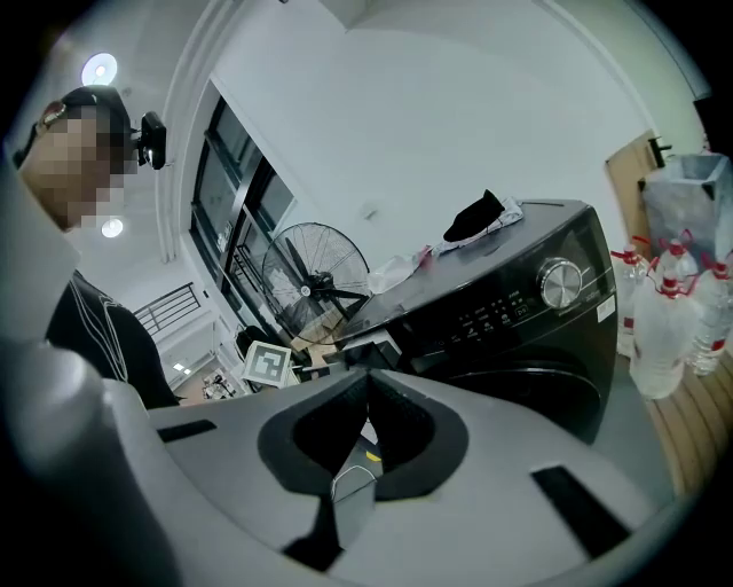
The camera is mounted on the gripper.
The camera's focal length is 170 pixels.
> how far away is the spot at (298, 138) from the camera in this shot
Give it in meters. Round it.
1.00
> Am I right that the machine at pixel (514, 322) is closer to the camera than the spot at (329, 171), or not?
yes
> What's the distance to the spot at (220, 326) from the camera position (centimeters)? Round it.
372
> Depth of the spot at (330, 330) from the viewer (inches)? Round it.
58
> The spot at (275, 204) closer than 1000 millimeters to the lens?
no
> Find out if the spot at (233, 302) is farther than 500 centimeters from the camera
no
